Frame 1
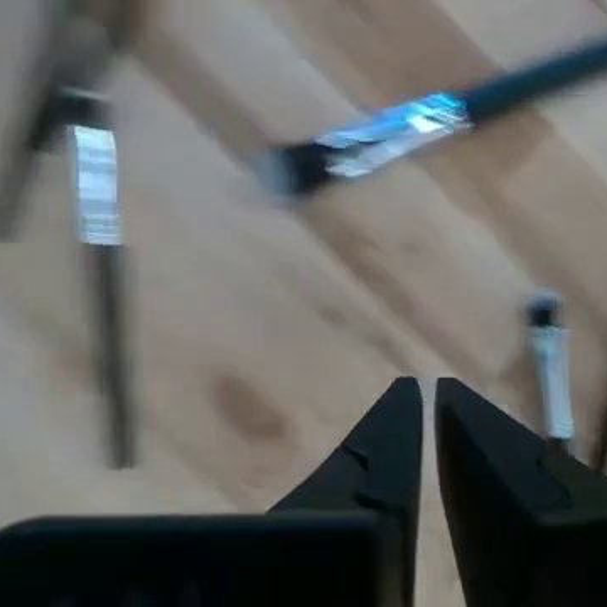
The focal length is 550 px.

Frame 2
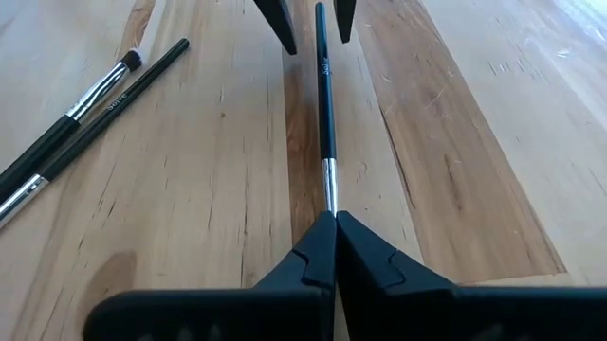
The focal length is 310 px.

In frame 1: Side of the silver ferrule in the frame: right.
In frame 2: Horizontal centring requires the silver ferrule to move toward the right.
